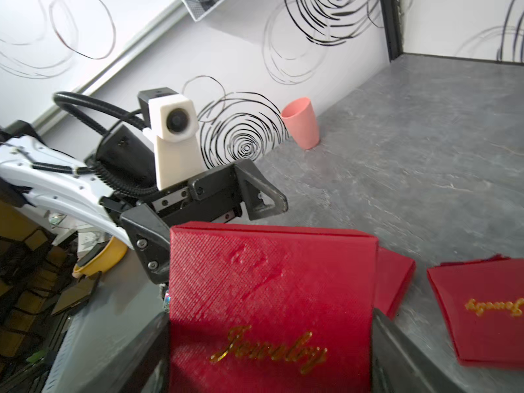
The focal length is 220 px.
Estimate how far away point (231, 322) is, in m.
0.083
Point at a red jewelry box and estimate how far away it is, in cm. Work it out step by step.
Position in the image: (266, 299)
Edge pixels: (170, 307), (372, 312)
Size in the image = √((372 − 170)² + (312 − 307)²) = 202 px
True size ≈ 7.6 cm
Distance = focal length × true size / size in the image = 220 × 7.6 / 202 = 8.3 cm
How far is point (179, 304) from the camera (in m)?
0.084
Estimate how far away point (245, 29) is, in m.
0.570
